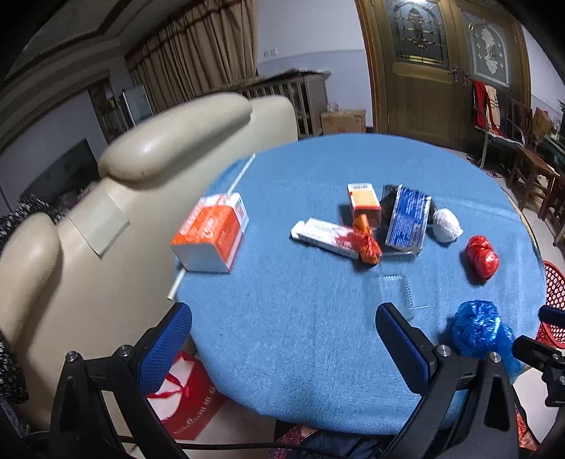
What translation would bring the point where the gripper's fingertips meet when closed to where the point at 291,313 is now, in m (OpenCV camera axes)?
(0.013, 0.057, 0.138)

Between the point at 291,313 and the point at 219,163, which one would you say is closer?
the point at 291,313

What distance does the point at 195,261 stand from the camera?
32.6cm

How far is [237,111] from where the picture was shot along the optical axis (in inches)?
23.05

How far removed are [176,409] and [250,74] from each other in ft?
10.735

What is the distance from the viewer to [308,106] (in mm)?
1808

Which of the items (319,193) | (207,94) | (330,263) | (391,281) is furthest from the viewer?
(207,94)

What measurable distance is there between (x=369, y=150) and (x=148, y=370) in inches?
27.78

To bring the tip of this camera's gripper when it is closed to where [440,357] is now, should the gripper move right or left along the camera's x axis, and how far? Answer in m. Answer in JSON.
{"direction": "right", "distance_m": 0.059}

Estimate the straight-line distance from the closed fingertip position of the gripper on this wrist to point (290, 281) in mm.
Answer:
176

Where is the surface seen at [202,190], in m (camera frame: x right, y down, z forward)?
(-0.221, -0.145, 0.567)

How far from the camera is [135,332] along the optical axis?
1.381ft

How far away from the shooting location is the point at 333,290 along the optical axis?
28.0 centimetres

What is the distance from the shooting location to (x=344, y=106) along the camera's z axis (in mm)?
2185

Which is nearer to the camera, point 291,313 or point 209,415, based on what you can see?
point 291,313

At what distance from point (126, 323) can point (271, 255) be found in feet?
1.312

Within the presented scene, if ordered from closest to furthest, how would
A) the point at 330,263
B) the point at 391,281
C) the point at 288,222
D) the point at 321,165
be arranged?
the point at 391,281, the point at 330,263, the point at 288,222, the point at 321,165

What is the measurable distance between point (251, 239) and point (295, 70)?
194.6 centimetres

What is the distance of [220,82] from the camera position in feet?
7.979

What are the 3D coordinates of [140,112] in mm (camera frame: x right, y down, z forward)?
(-2649, -2422, 2878)

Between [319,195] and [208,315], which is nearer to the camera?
[208,315]

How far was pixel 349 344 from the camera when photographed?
8.73 inches

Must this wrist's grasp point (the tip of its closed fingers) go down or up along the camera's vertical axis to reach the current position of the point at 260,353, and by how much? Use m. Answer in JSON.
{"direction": "down", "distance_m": 0.099}

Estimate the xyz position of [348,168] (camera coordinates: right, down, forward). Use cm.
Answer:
(17.2, -18.8, 51.7)

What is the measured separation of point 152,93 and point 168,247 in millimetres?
4183

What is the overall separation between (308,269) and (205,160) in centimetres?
44.2

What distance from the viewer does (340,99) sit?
2130 mm
